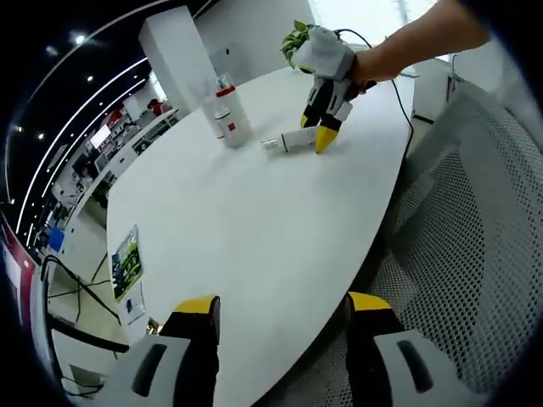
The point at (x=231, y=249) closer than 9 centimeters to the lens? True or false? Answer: false
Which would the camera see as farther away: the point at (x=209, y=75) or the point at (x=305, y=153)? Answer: point at (x=209, y=75)
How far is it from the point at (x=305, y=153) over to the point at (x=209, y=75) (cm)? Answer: 291.4
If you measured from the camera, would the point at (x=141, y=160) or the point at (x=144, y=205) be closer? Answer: point at (x=144, y=205)
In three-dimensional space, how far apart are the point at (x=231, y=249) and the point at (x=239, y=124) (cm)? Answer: 27.2
